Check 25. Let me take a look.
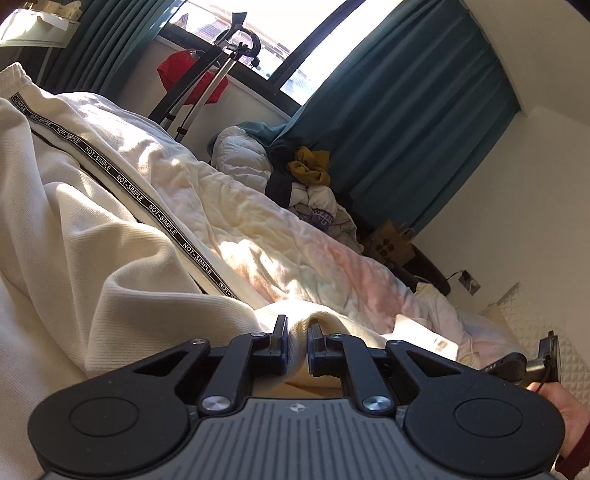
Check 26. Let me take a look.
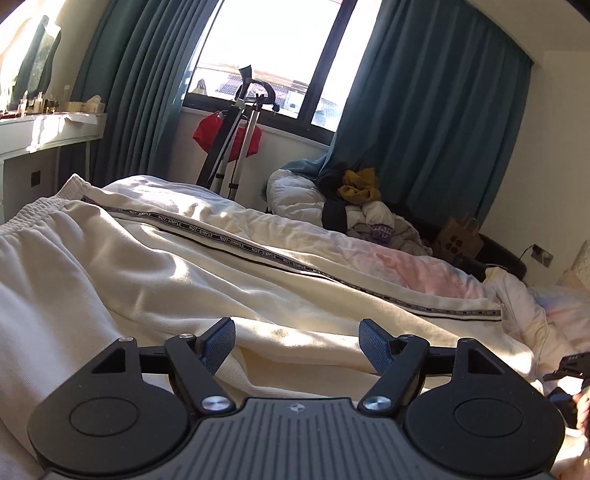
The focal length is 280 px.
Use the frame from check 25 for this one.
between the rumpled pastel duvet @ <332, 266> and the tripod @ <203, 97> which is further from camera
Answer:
the tripod
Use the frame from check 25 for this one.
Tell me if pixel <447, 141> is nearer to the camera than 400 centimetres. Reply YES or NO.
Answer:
YES
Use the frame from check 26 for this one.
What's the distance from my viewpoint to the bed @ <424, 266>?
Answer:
70.3 centimetres
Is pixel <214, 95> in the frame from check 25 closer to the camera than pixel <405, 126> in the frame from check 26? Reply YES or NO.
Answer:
YES
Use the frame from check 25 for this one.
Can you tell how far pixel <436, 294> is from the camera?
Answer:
99.6 centimetres
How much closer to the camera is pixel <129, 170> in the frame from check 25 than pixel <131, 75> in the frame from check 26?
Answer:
92.8 centimetres
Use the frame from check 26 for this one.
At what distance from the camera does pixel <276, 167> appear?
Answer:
161.6 centimetres
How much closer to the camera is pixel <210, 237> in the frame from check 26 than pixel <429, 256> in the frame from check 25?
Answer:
156.8 centimetres
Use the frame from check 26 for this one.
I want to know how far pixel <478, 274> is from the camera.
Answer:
109.9 centimetres
